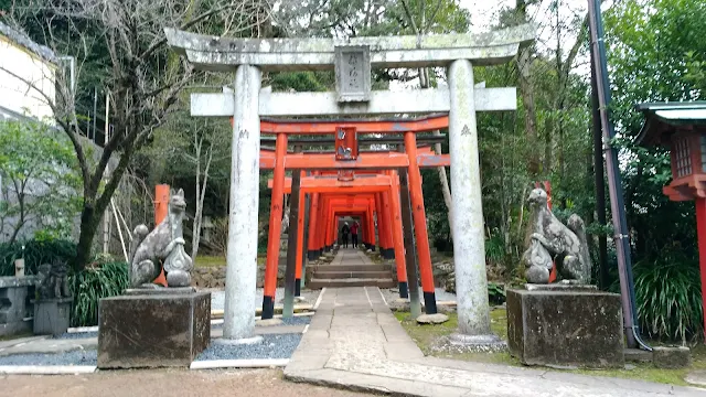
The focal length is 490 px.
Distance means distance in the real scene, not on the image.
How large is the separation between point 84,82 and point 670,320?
53.2 feet

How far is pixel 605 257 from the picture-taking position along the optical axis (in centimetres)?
699

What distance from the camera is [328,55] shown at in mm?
6891

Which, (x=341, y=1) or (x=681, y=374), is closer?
(x=681, y=374)

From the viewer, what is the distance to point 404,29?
1706 cm

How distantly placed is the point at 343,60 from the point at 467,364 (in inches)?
168

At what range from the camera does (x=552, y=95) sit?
13633mm

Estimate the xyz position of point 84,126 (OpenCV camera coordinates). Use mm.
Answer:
(-9818, -2641, 17766)

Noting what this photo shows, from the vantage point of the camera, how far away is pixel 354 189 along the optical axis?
13859 mm

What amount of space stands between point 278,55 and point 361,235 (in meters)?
27.8

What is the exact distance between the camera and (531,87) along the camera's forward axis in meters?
12.4

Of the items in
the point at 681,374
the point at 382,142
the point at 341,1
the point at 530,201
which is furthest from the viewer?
the point at 341,1

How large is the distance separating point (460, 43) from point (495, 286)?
598cm

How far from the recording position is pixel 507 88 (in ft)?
22.2

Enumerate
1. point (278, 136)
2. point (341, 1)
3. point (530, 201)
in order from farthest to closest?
point (341, 1) > point (278, 136) > point (530, 201)

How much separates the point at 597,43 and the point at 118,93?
722cm

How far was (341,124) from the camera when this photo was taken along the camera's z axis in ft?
29.7

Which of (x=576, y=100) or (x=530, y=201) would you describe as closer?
(x=530, y=201)

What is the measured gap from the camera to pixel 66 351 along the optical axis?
21.7 ft

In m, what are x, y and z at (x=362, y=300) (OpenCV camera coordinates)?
(0.21, 2.33, 11.12)

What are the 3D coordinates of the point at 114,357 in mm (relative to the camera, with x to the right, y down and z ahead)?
(-2654, 1772, 5402)

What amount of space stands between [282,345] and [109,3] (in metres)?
5.81

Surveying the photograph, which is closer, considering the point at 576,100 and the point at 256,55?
the point at 256,55
